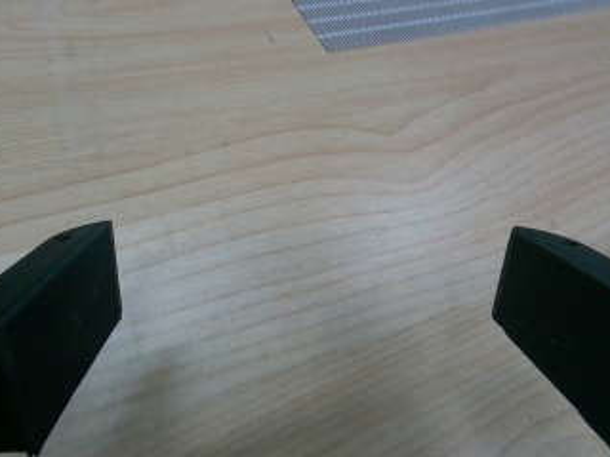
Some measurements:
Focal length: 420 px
**Along the viewing direction, how far away is the spot at (456,101)?**
188 mm

**please estimate depth for the spot at (279,250)**
135 mm

**How far off is the spot at (351,225) from whoever took this picture?**
144 mm

